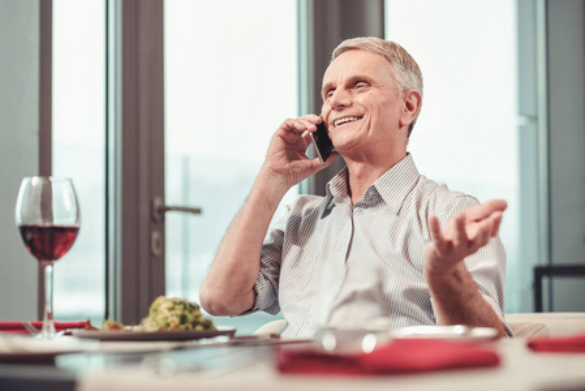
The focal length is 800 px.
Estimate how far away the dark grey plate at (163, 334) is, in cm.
110.3
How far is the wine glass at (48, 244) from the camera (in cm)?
123.0
